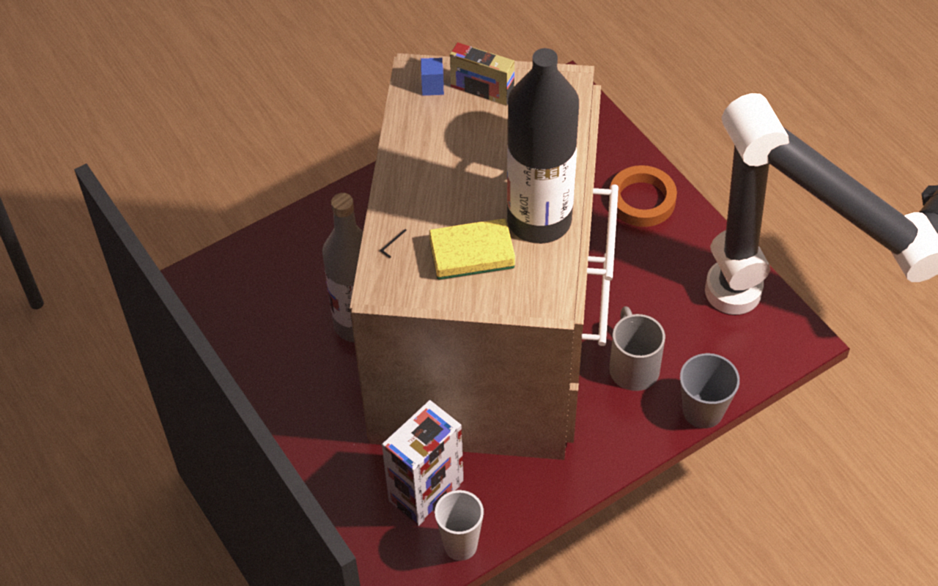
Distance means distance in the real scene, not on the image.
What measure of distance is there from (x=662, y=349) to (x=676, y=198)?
1.099 ft

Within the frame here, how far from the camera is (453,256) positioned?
6.802ft

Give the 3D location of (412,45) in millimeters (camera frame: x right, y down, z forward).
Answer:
(-128, -568, 3637)

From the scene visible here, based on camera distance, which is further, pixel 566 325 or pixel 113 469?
pixel 113 469

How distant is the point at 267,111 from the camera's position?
352.7 centimetres

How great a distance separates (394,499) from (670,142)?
1456mm

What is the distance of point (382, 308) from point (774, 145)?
0.571m

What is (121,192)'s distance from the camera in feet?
11.162

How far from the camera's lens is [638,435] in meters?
2.337

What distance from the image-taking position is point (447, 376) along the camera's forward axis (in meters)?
2.160

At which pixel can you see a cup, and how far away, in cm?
[707, 389], 236.2 cm

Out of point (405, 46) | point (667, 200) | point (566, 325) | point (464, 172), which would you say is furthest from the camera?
point (405, 46)

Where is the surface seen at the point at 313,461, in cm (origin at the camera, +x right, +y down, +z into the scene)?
(-22.8, 24.6, 232.1)

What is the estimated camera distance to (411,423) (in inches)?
85.17

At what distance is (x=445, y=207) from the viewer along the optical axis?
215.1 centimetres

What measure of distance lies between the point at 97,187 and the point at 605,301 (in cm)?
75.6

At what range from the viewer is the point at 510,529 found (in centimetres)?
225.3
